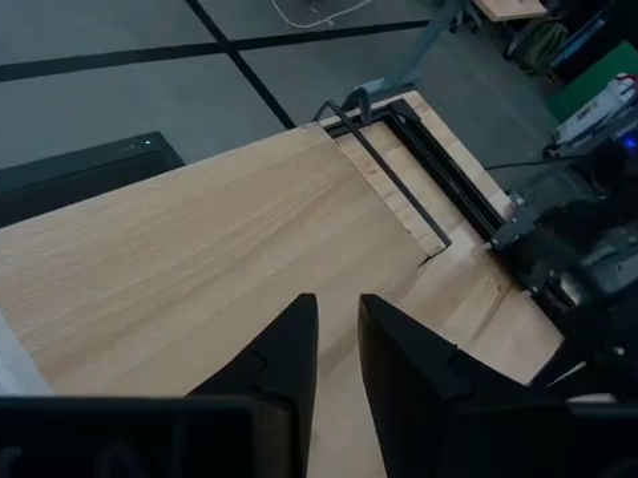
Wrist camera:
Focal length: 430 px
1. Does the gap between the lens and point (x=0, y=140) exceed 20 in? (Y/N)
Y
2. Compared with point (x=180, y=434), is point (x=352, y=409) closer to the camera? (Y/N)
N
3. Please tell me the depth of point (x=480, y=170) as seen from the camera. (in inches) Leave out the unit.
36.6
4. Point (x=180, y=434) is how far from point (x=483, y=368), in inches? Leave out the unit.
2.0
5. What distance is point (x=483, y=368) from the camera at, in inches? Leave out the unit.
2.7
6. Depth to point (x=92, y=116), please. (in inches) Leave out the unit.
62.3
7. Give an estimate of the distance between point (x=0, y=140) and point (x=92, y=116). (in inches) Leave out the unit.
12.8
